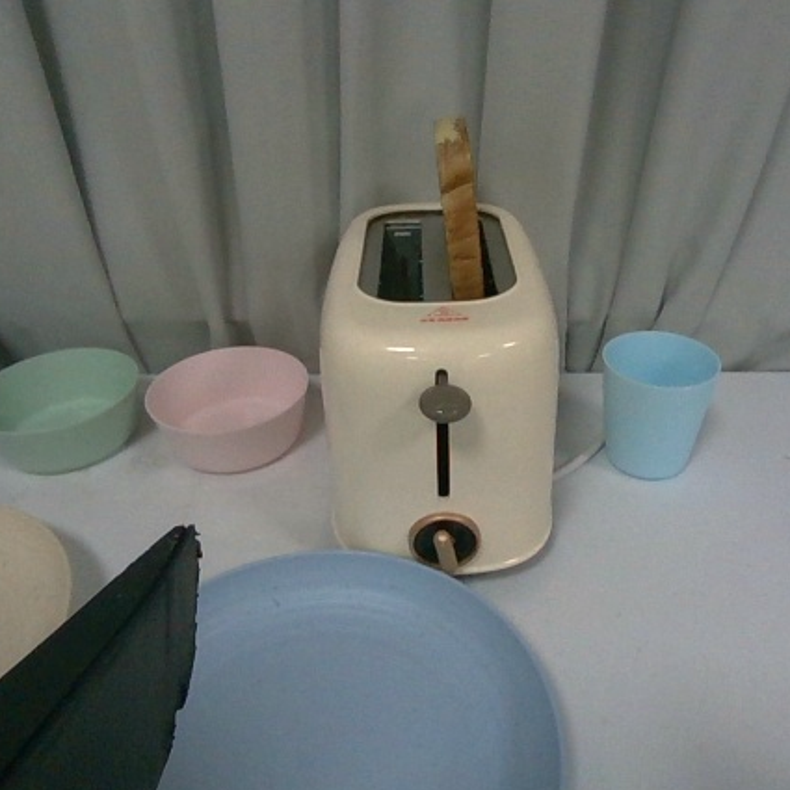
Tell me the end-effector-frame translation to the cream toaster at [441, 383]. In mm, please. 5 millimetres right / 115 millimetres down / 225 millimetres forward
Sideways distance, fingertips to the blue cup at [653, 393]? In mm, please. 144 millimetres right
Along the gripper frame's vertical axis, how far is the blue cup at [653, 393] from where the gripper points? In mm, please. 181 millimetres down
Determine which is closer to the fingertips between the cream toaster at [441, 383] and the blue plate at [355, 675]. The cream toaster
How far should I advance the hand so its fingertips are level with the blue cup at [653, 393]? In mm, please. 321 millimetres
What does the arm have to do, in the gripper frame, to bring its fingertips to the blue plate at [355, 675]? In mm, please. 37 millimetres left / 254 millimetres down / 168 millimetres forward
